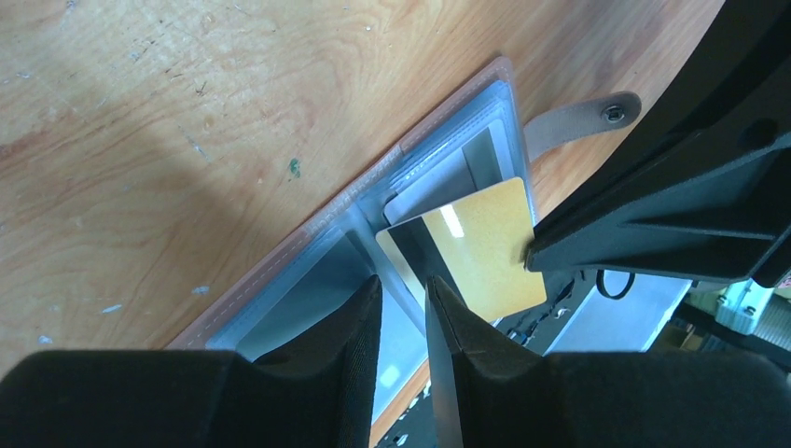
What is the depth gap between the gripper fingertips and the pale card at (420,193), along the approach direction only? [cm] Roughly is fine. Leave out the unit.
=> 2
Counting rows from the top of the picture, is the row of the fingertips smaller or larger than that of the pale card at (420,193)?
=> Larger
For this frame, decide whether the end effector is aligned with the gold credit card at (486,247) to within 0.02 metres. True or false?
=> False
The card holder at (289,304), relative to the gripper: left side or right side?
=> left
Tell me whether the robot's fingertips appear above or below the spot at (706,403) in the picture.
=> Above
